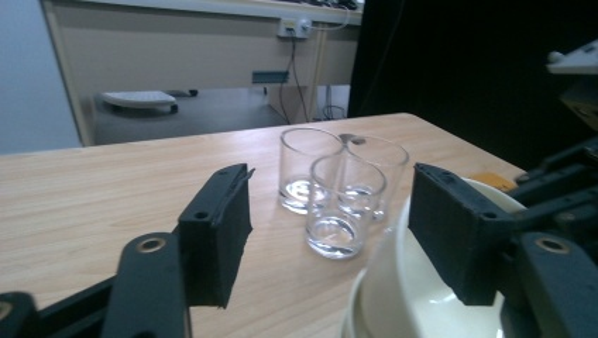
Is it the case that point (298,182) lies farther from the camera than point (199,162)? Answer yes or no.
no
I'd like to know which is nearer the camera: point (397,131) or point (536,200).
point (536,200)
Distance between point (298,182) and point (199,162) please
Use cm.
about 16.7 cm
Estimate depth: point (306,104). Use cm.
about 180.5 cm
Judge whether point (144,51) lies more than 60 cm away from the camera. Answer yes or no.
yes
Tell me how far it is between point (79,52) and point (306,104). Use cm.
about 109.6 cm
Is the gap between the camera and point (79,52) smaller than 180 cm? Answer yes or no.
yes
